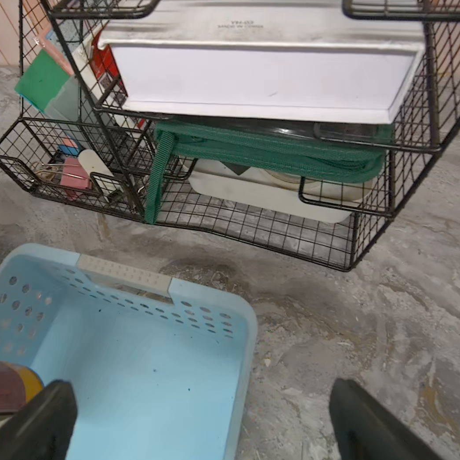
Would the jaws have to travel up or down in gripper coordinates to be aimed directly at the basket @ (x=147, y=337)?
down
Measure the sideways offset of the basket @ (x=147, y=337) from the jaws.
0.058 metres left
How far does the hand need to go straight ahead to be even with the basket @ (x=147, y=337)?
0.146 metres
